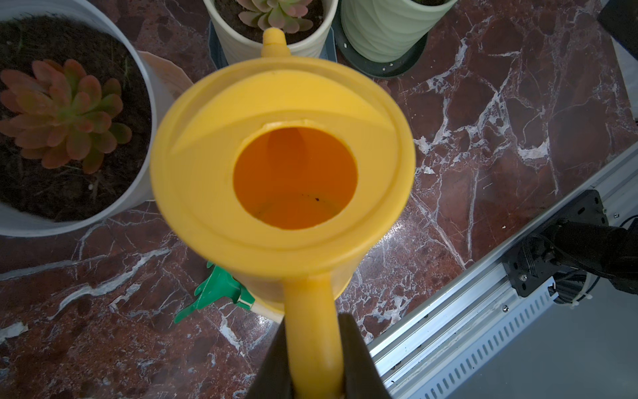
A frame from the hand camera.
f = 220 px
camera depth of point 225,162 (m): 0.071
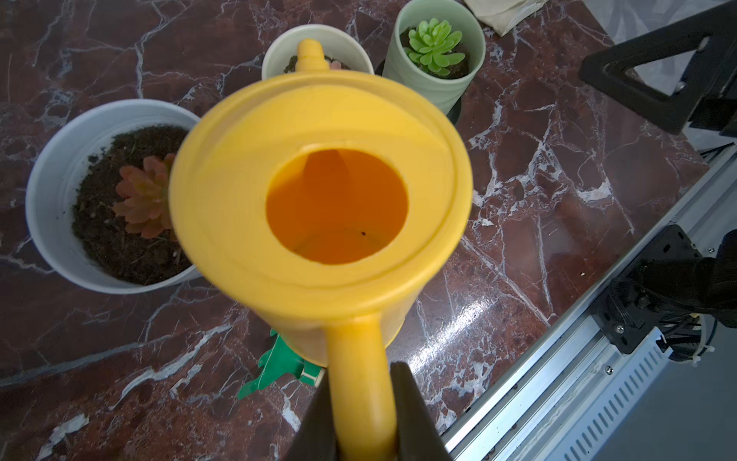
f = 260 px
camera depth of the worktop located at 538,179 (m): 0.375
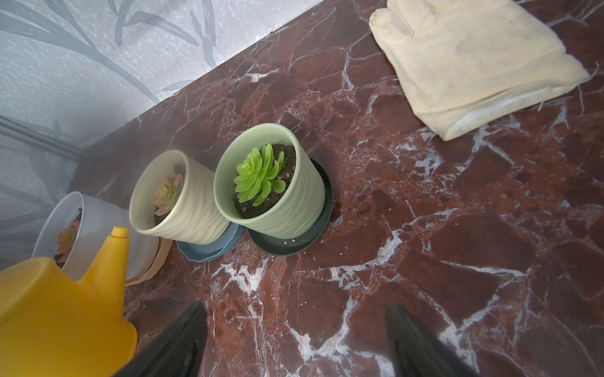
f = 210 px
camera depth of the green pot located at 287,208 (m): 0.197
